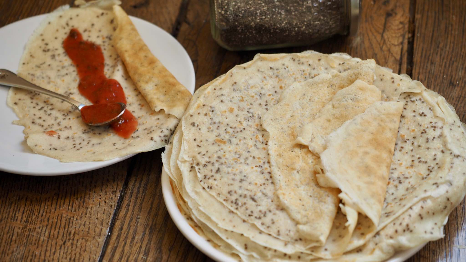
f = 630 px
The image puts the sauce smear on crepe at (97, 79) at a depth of 0.61 metres.
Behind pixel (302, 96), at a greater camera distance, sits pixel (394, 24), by 0.13 metres.
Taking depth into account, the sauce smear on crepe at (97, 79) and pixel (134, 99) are 0.05 metres apart.
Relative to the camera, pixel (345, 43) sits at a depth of 0.65 metres.
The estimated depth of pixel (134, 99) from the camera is 0.59 metres.
